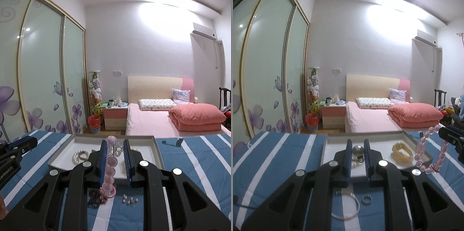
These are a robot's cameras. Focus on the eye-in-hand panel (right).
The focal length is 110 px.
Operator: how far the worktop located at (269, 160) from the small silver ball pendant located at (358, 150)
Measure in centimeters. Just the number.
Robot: 34.0
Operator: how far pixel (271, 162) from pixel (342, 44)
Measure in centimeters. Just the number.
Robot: 232.9
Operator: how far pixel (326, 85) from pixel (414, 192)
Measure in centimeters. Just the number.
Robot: 229.9
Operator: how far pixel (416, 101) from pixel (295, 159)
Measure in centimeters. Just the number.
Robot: 290.8
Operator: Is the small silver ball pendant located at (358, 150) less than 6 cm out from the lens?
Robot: no
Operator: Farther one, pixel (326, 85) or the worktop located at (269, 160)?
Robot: pixel (326, 85)
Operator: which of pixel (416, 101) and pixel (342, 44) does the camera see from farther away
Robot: pixel (416, 101)
